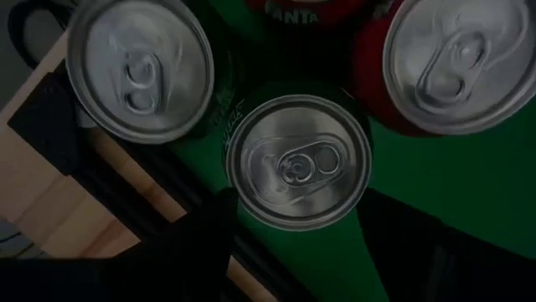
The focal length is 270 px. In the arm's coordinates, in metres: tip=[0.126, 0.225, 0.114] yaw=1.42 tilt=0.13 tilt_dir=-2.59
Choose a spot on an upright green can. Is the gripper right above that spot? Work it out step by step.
Upright green can: at (298, 162)
Spot straight below the gripper: (294, 199)
Gap right in the image ≈ 0.001 m
Gap up in the image ≈ 0.016 m
Image right, in the arm's axes = (cos(yaw), sin(yaw)) = (cos(1.42), sin(1.42)) = (0.150, 0.989)
Image up, in the arm's axes = (-sin(yaw), cos(yaw)) = (-0.989, 0.150)
Move = gap right × image right + gap up × image up = 0.001 × (0.150, 0.989) + 0.016 × (-0.989, 0.150) = (-0.016, 0.003) m
Target = tip + move = (0.126, 0.225) + (-0.016, 0.003) = (0.110, 0.228) m
Distance to move = √((-0.016)² + 0.003²) = 0.016 m
Lined up (within 0.02 m)? 0.016 < 0.02, so yes
